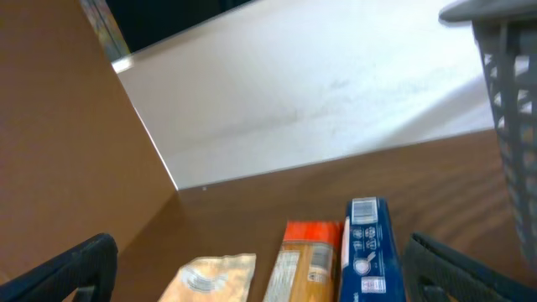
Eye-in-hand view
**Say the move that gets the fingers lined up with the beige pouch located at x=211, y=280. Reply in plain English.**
That's 8.9 cm left and 29.0 cm down.

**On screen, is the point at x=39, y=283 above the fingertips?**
No.

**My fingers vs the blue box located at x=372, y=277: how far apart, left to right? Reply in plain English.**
About 10.1 cm right, I think.

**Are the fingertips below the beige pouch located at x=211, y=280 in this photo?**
No.

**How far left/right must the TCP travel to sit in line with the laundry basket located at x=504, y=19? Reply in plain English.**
14.1 cm right, roughly.

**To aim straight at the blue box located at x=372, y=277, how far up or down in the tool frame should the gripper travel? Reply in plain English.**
Moving 15.4 cm down aligns it.

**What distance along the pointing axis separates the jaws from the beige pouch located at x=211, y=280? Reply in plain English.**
It's 21.7 cm.

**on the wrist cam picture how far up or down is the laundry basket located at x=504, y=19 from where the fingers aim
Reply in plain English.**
Nudge it 7.2 cm up.

